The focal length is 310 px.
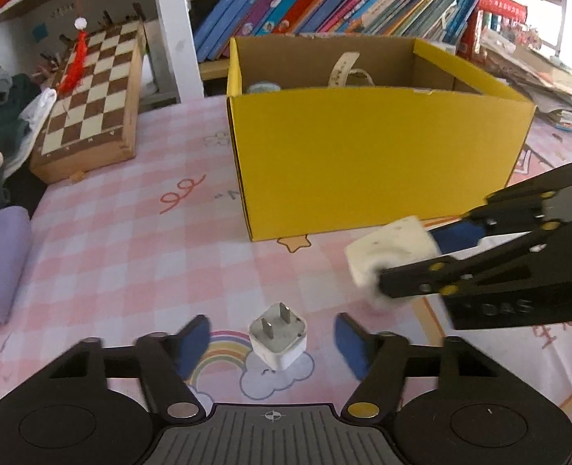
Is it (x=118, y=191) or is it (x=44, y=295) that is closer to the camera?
(x=44, y=295)

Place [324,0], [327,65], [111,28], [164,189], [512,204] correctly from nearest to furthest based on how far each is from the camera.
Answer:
[512,204], [164,189], [327,65], [111,28], [324,0]

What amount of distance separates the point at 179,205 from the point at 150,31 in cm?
38.1

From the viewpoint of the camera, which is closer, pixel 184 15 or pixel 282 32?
pixel 184 15

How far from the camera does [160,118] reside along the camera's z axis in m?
0.420

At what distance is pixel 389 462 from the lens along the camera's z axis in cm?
4.2

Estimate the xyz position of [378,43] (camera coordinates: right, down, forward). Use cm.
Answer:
(11.7, -23.5, 31.9)

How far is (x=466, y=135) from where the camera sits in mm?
187

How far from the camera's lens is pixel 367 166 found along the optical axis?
19.9 centimetres

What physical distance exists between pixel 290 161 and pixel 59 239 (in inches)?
9.75

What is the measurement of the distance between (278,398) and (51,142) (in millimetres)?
390

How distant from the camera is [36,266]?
0.228 meters

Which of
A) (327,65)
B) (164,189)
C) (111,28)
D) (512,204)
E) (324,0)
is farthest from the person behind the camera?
(324,0)

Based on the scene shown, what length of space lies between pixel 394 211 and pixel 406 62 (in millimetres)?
240

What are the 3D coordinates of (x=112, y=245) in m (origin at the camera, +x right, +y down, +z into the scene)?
(-0.155, 0.011, 0.244)

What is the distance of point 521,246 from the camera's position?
102 mm

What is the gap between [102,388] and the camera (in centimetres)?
5.9

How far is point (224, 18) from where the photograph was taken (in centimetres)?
44.5

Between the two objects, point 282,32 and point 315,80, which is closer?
point 315,80

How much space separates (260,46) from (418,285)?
0.308 meters

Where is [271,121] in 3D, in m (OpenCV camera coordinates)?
(-0.008, -0.063, 0.168)

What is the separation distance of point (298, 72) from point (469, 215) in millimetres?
270

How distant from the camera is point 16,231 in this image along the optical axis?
0.208 meters
